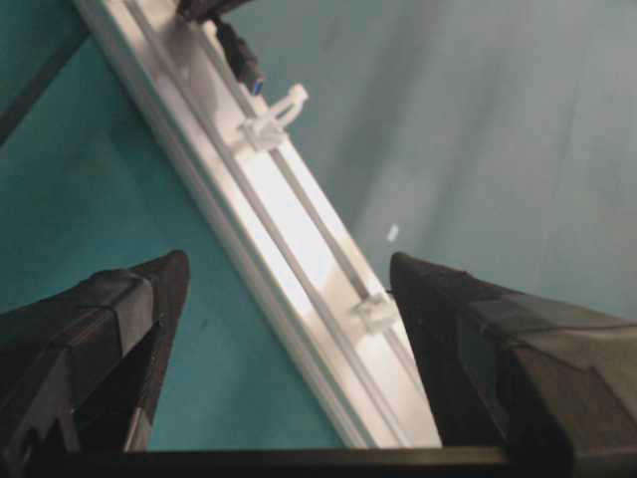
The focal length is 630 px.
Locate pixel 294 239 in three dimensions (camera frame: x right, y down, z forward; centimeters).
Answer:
(-0.6, 0.1, 34.6)

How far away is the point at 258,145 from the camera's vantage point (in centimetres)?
34.9

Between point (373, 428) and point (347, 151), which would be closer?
point (373, 428)

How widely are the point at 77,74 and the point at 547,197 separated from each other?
1.131ft

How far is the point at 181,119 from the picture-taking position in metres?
0.337

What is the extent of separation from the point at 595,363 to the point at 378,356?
10.51 inches

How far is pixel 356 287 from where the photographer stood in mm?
351

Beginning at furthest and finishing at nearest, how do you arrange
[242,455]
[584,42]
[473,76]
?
1. [584,42]
2. [473,76]
3. [242,455]

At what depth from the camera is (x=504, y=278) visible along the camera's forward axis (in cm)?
43.8

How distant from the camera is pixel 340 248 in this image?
0.352 meters

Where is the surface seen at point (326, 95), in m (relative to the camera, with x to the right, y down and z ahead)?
(0.015, -0.095, 0.426)

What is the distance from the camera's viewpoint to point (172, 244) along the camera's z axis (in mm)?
343

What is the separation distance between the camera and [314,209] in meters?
0.354

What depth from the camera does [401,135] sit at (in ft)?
1.451

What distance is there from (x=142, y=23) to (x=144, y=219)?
109 millimetres

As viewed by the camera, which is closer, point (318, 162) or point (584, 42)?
point (318, 162)

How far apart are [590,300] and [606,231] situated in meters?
0.067

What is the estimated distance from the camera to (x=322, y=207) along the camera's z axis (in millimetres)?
357

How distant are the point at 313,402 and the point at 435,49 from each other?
0.290 m

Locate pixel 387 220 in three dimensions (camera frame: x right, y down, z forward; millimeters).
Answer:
(53, -11, 411)

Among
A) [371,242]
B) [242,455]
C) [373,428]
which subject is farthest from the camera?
[371,242]

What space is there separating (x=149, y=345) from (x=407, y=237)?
0.295 metres

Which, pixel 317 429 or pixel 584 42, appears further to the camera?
pixel 584 42
